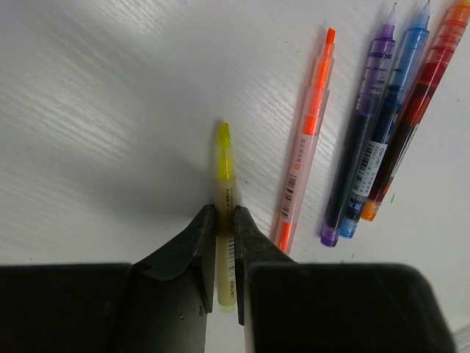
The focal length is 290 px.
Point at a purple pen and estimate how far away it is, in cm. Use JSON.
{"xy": [365, 120], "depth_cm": 13.8}
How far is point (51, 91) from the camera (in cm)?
11.4
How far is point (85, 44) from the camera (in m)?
0.109
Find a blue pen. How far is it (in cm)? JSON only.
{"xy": [394, 107], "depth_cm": 13.6}
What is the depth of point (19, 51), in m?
0.107
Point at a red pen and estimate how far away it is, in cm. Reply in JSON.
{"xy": [419, 103], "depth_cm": 13.9}
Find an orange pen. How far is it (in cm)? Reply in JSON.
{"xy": [308, 147], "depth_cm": 13.7}
